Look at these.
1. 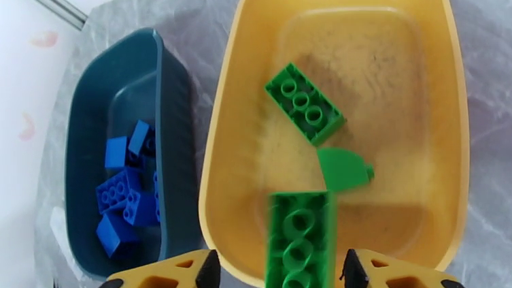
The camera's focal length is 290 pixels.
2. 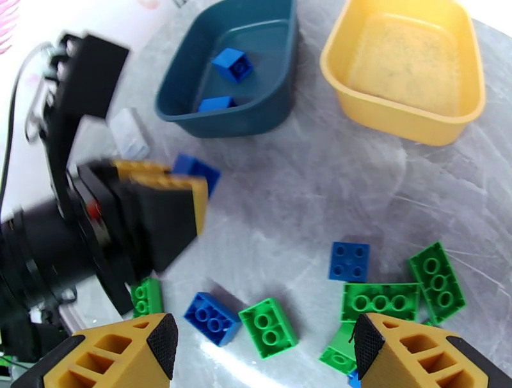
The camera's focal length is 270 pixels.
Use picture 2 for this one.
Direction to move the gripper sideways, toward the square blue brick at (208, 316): left.
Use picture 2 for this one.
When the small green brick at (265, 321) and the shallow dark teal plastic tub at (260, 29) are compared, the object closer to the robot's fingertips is the small green brick.
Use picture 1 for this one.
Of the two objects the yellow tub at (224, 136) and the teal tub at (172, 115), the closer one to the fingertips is the yellow tub.
